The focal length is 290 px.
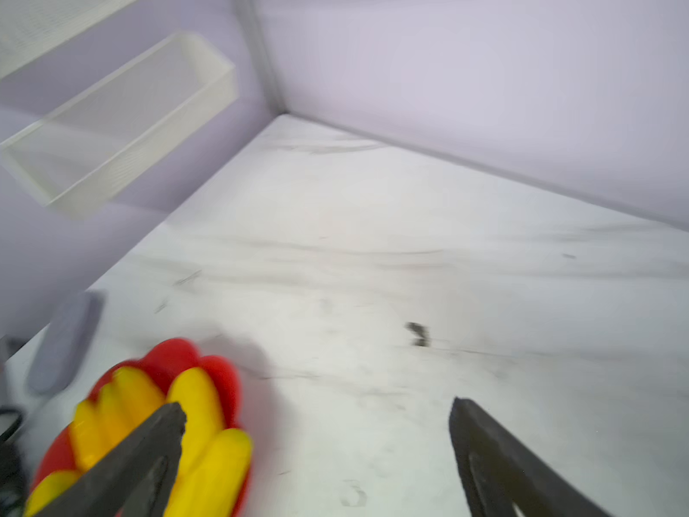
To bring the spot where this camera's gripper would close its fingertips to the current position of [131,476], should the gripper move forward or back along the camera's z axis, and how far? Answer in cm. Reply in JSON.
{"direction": "back", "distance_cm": 2.9}

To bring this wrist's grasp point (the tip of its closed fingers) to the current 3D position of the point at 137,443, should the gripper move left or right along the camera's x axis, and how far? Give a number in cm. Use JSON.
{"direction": "left", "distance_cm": 4.2}

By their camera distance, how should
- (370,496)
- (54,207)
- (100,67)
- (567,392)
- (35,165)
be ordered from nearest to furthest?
(370,496)
(567,392)
(54,207)
(35,165)
(100,67)

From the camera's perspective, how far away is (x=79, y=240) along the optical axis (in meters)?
0.501

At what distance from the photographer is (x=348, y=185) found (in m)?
0.522

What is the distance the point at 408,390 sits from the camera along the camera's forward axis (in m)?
0.332

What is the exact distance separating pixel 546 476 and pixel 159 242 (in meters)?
0.627

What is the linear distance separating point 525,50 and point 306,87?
1.359 ft

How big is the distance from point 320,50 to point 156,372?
57.6 cm

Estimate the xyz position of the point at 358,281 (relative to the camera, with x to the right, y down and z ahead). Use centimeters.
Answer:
(1.6, 3.0, 41.5)

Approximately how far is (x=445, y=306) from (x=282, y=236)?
270 mm

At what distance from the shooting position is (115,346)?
42.5 cm

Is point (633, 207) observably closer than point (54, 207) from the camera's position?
No

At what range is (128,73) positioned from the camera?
1.458 ft

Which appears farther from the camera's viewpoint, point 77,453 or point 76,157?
point 76,157

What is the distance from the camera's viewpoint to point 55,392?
38.6 cm

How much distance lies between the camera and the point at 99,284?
505mm

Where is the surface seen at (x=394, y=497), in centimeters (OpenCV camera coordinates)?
(4.5, 21.0, 28.5)

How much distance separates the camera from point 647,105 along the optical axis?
34.5 centimetres

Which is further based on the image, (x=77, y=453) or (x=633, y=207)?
(x=633, y=207)

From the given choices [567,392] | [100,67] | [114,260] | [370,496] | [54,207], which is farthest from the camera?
[114,260]

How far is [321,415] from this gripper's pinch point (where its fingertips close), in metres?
0.264

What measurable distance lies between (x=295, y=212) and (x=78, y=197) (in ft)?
1.034

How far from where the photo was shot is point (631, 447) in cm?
28.3

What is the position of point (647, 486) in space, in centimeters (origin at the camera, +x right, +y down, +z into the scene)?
(24.3, 17.3, 27.0)

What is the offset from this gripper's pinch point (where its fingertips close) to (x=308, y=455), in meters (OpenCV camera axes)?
(-0.029, 0.148, 0.217)

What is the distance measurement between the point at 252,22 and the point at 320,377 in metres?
0.656
